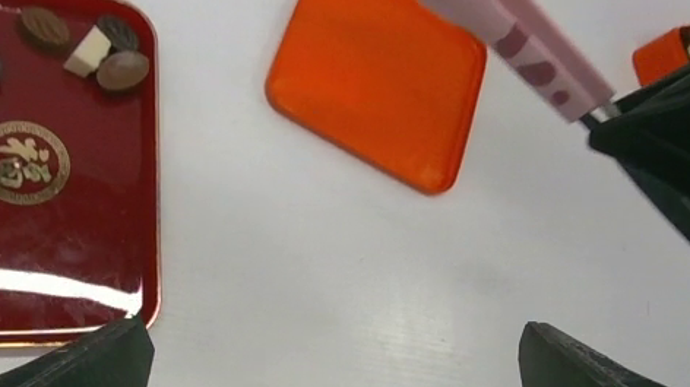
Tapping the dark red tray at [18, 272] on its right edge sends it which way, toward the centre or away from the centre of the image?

Away from the centre

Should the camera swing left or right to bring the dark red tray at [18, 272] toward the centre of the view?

Left

